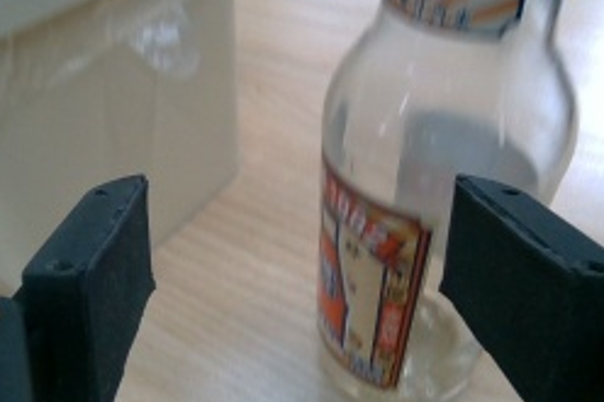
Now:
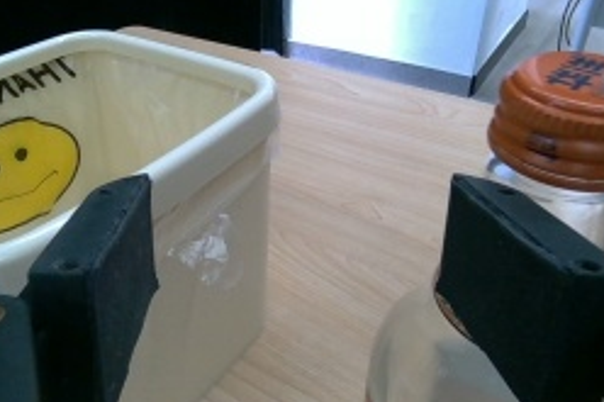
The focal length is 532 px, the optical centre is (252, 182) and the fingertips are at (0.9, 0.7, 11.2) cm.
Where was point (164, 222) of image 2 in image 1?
[110, 2]
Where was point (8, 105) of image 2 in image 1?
out of view
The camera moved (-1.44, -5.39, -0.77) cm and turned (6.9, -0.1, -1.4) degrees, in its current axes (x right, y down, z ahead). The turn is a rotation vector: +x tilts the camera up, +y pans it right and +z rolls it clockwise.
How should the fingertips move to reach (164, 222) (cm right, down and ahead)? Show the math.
In image 1: (110, 2)
Lens distortion: small
Corrected for the turn = (110, 2) rotated by (-6.9, 0.1, 1.4) degrees = (119, 68)
Shift in y = 68 - 222 = -154 px
Pixels from centre = 68 - 182 = -114 px
Depth = (focal length * move down - pixels from centre * move ahead) / shift = (532 * (-5.39) - (-114) * (-0.77)) / (-154) = (-2867.48 - 87.78) / (-154) = -2955.26 / (-154) = 19.2 cm
Right of the camera = (x - centre x) * depth / focal length = (164 - 252) * 19.2 / 532 = -3.2 cm
Down from the camera = (y - centre y) * depth / focal length = (222 - 182) * 19.2 / 532 = 1.4 cm
From the fingertips = (right, down, depth) - fingertips = (-3.2, 1.4, 19.2) - (0.9, 0.7, 11.2) = (-4.1, 0.7, 8.0) cm
Between the fingers? no
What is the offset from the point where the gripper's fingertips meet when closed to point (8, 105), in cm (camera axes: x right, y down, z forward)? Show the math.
In image 1: out of view, so can't triangulate
Depth ~ 28.9 cm
Right of the camera = (x - centre x) * depth / focal length = (8 - 252) * 28.9 / 532 = -13.3 cm
Down from the camera = (y - centre y) * depth / focal length = (105 - 182) * 28.9 / 532 = -4.2 cm
From the fingertips = (right, down, depth) - fingertips = (-13.3, -4.2, 28.9) - (0.9, 0.7, 11.2) = (-14.2, -4.9, 17.7) cm
Between the fingers? no
